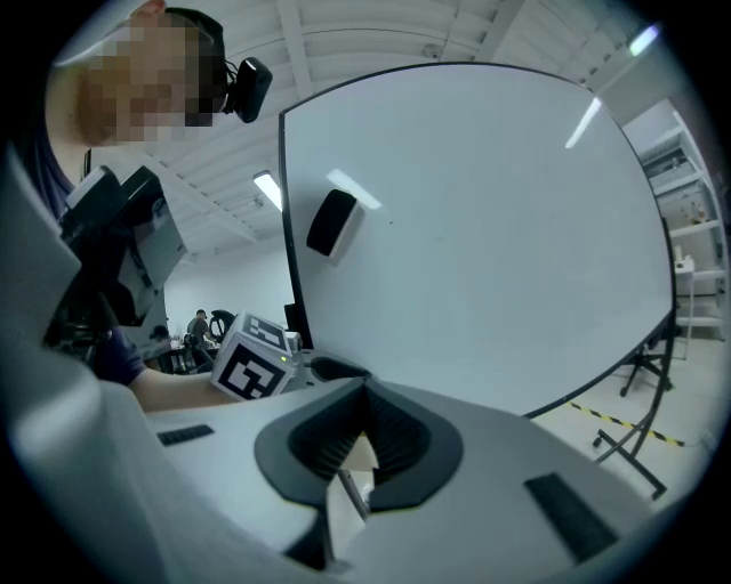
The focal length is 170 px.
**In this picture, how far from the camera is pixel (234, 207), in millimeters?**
About 2158 mm

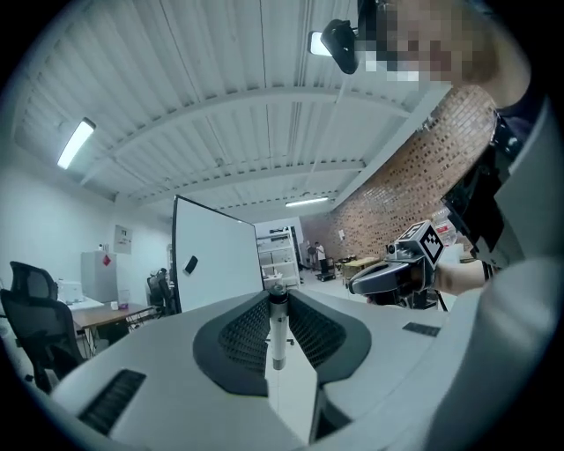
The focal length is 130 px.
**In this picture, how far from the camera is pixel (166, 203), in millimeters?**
About 2973 mm

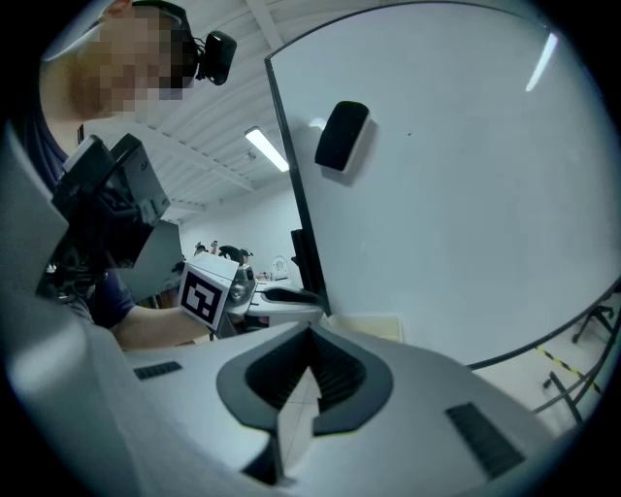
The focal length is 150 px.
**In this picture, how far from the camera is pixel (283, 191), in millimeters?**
About 3227 mm

